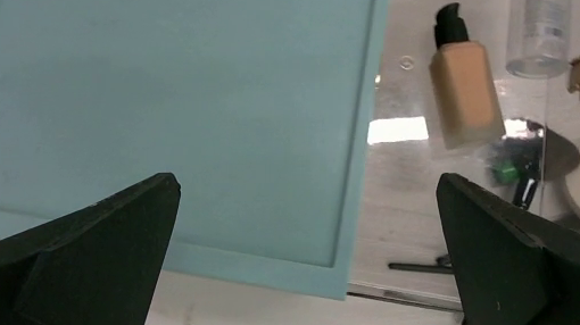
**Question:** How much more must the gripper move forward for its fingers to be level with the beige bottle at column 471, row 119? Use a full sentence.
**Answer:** Along where the gripper points, the separation between its tips and the beige bottle is 11cm.

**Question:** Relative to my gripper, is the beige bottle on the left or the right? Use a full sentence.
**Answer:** Relative to my fingers, the beige bottle is on my right.

